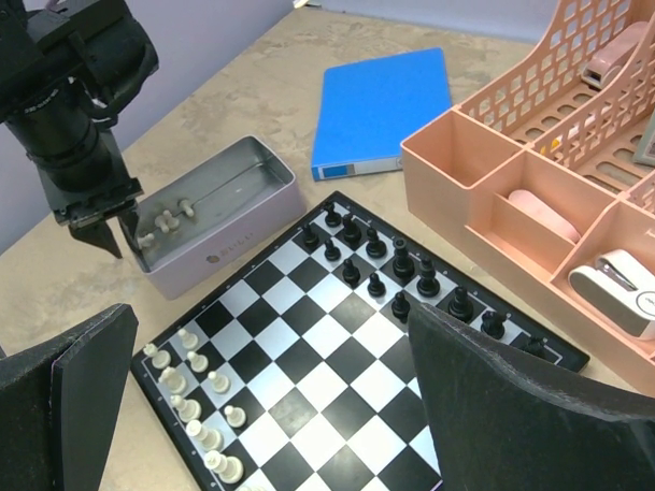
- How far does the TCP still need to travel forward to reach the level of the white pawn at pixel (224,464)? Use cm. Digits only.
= 1.7
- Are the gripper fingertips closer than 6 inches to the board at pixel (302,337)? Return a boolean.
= false
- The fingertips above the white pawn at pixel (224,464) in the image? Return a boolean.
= true
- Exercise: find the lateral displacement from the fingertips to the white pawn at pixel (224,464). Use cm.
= 3.6 to the left
